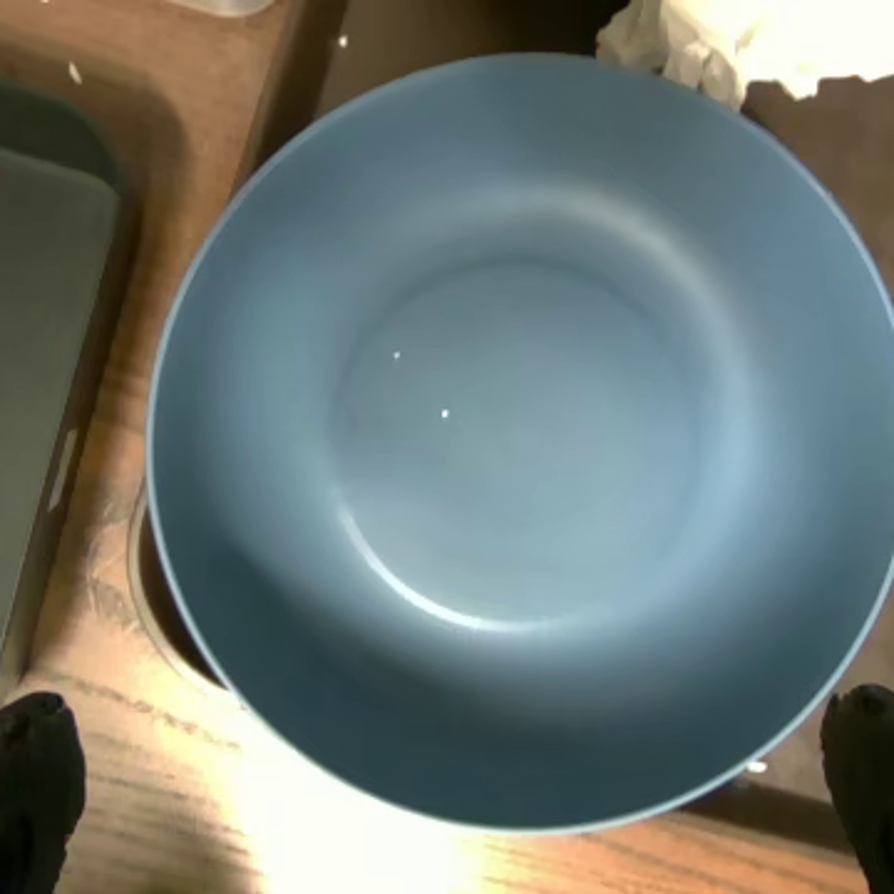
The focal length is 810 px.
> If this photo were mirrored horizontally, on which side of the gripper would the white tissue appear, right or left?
left
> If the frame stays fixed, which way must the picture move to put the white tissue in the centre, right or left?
left
